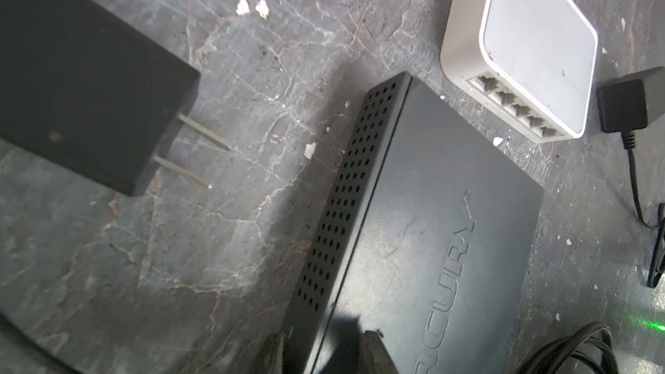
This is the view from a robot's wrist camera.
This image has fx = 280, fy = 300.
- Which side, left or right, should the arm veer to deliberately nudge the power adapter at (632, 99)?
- Right
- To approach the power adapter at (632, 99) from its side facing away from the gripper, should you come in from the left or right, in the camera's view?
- Right
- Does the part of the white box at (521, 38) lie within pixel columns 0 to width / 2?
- No
